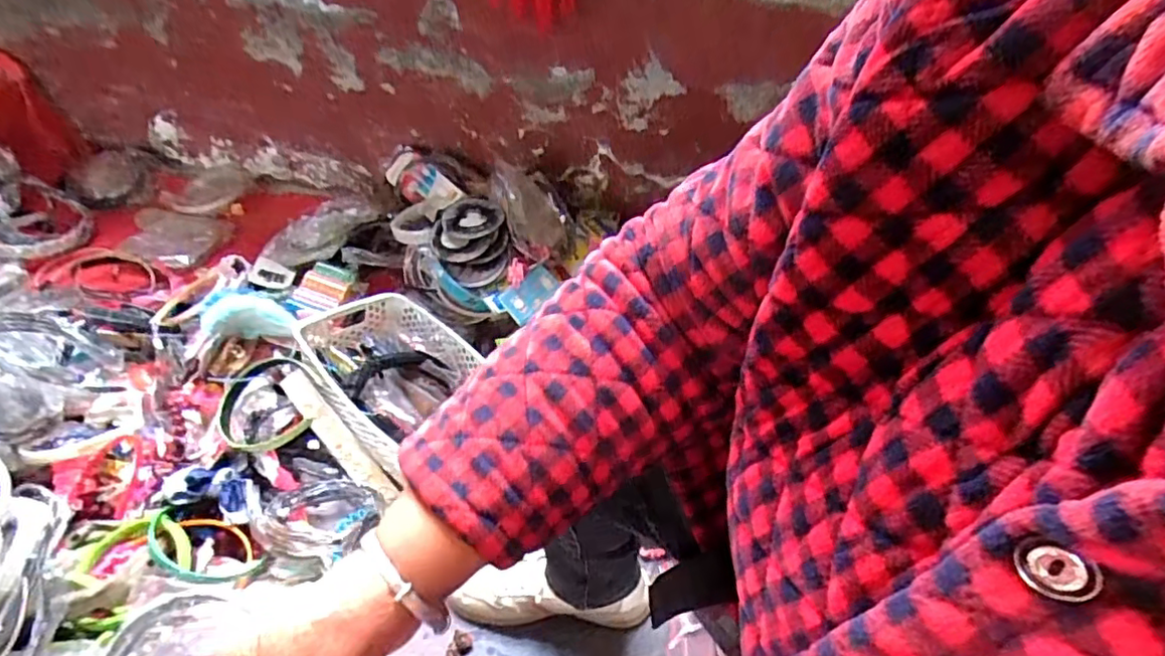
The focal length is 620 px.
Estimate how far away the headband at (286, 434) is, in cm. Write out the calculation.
Endpoints: (264, 359), (264, 452)
Physical span ≈ 12.4 cm
Apparent span = 452 - 359 = 93 px
Depth = focal length × physical span / apparent span = 620 × 12.4 / 93 = 82.7 cm
